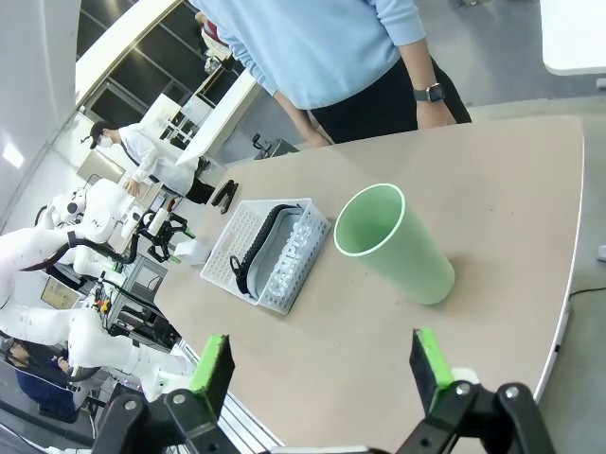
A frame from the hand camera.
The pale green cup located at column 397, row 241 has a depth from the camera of 12 in.
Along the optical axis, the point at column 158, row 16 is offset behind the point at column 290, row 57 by 161 in.
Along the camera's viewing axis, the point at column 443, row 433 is 3 in out.
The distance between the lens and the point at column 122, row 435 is 3 in.
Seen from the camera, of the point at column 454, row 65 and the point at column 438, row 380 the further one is the point at column 454, row 65.
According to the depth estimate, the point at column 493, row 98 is 64 in from the camera.
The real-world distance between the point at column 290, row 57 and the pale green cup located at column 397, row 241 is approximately 22 in.
